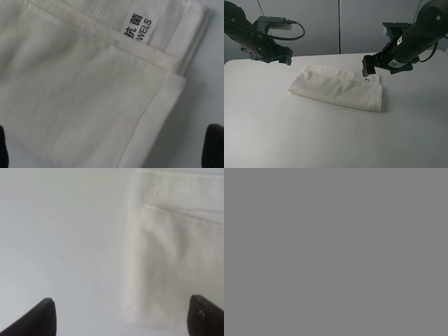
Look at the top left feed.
Compared with the fingertips, the small white label at x=138, y=27 sits off to the side by 0.041 meters to the right.
The along-axis distance from the fingertips to the towel at x=57, y=84 works out to 0.134 meters.
The gripper's vertical error to the small white label at x=138, y=27, expressed in its own frame, is 0.016 meters up.
